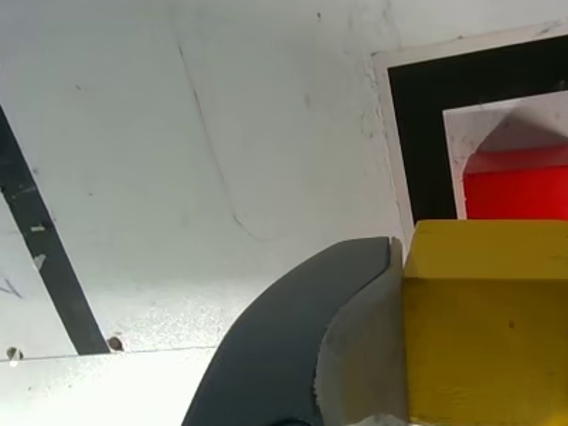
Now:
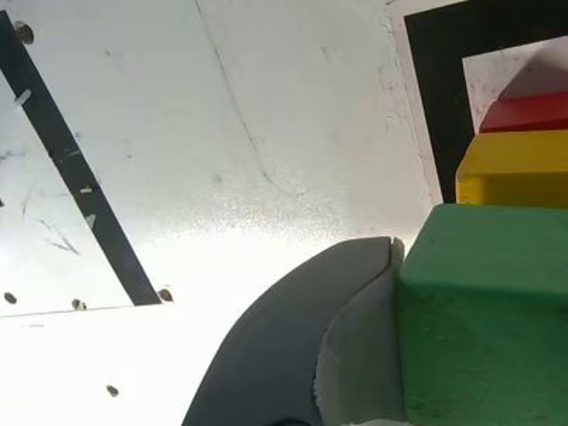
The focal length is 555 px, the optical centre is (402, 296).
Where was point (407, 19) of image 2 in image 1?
[390, 70]
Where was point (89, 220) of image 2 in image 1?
[38, 260]
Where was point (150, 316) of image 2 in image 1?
[96, 367]
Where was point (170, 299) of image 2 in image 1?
[120, 348]
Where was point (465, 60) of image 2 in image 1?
[445, 112]
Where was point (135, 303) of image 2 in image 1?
[79, 352]
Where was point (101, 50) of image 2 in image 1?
[71, 85]
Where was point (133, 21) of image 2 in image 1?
[110, 59]
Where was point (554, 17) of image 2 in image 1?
[532, 77]
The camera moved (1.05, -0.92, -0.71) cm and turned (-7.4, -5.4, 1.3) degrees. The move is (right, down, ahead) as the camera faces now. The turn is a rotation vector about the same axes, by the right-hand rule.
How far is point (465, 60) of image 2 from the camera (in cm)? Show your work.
Match in image 1: (445, 112)
Lens distortion: small
Corrected for the turn = (445, 112) rotated by (7.4, 5.4, -1.3) degrees = (497, 24)
Disparity in y = 24 - 60 = -36 px
Pixels from centre = 24 - 296 = -272 px
Depth = (focal length · move down - pixels from centre · move ahead) / disparity = (555 · (-0.92) - (-272) · (-0.71)) / (-36) = (-510.6 - 193.12) / (-36) = -703.72 / (-36) = 19.5 cm
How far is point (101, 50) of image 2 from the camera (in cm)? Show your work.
Match in image 1: (71, 85)
Lens distortion: small
Corrected for the turn = (71, 85) rotated by (7.4, 5.4, -1.3) degrees = (117, 19)
Disparity in y = 19 - 50 = -31 px
Pixels from centre = 19 - 296 = -277 px
Depth = (focal length · move down - pixels from centre · move ahead) / disparity = (555 · (-0.92) - (-277) · (-0.71)) / (-31) = (-510.6 - 196.67) / (-31) = -707.27 / (-31) = 22.8 cm
